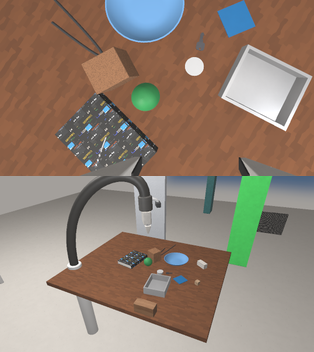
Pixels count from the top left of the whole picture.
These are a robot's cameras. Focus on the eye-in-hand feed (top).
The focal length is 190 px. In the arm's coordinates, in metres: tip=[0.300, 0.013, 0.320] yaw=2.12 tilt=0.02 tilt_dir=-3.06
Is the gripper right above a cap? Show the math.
Cap: pixel (194, 66)
Spot straight below the gripper: (188, 98)
Error right in the picture ≈ 0.013 m
Error up in the picture ≈ 0.069 m
Picture right, in the arm's axes = (cos(yaw), sin(yaw)) = (cos(2.12), sin(2.12)) = (-0.522, 0.853)
Picture up, in the arm's axes = (-sin(yaw), cos(yaw)) = (-0.853, -0.522)
Move = error right × picture right + error up × picture up = 0.013 × (-0.522, 0.853) + 0.069 × (-0.853, -0.522) = (-0.066, -0.025) m
New position = tip + move = (0.300, 0.013) + (-0.066, -0.025) = (0.234, -0.012) m
Distance to move = √((-0.066)² + (-0.025)²) = 0.071 m
Lined up (within 0.02 m)? 0.071 ≥ 0.02, so no
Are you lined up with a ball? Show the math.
Ball: pixel (145, 96)
Spot straight below the gripper: (188, 98)
Error right in the picture ≈ -0.081 m
Error up in the picture ≈ 0.012 m
Picture right, in the arm's axes = (cos(yaw), sin(yaw)) = (cos(2.12), sin(2.12)) = (-0.522, 0.853)
Picture up, in the arm's axes = (-sin(yaw), cos(yaw)) = (-0.853, -0.522)
Move = error right × picture right + error up × picture up = -0.081 × (-0.522, 0.853) + 0.012 × (-0.853, -0.522) = (0.032, -0.075) m
New position = tip + move = (0.300, 0.013) + (0.032, -0.075) = (0.332, -0.062) m
Distance to move = √(0.032² + (-0.075)²) = 0.082 m
Lined up (within 0.02 m)? 0.082 ≥ 0.02, so no
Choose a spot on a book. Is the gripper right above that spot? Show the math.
Book: pixel (99, 126)
Spot straight below the gripper: (188, 98)
Error right in the picture ≈ -0.183 m
Error up in the picture ≈ -0.052 m
Picture right, in the arm's axes = (cos(yaw), sin(yaw)) = (cos(2.12), sin(2.12)) = (-0.522, 0.853)
Picture up, in the arm's axes = (-sin(yaw), cos(yaw)) = (-0.853, -0.522)
Move = error right × picture right + error up × picture up = -0.183 × (-0.522, 0.853) + (-0.052) × (-0.853, -0.522) = (0.140, -0.129) m
New position = tip + move = (0.300, 0.013) + (0.140, -0.129) = (0.440, -0.116) m
Distance to move = √(0.140² + (-0.129)²) = 0.190 m
Lined up (within 0.02 m)? 0.190 ≥ 0.02, so no
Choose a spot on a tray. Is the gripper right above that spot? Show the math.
Tray: pixel (265, 86)
Spot straight below the gripper: (188, 98)
Error right in the picture ≈ 0.166 m
Error up in the picture ≈ 0.026 m
Picture right, in the arm's axes = (cos(yaw), sin(yaw)) = (cos(2.12), sin(2.12)) = (-0.522, 0.853)
Picture up, in the arm's axes = (-sin(yaw), cos(yaw)) = (-0.853, -0.522)
Move = error right × picture right + error up × picture up = 0.166 × (-0.522, 0.853) + 0.026 × (-0.853, -0.522) = (-0.109, 0.128) m
New position = tip + move = (0.300, 0.013) + (-0.109, 0.128) = (0.191, 0.141) m
Distance to move = √((-0.109)² + 0.128²) = 0.168 m
Lined up (within 0.02 m)? 0.168 ≥ 0.02, so no
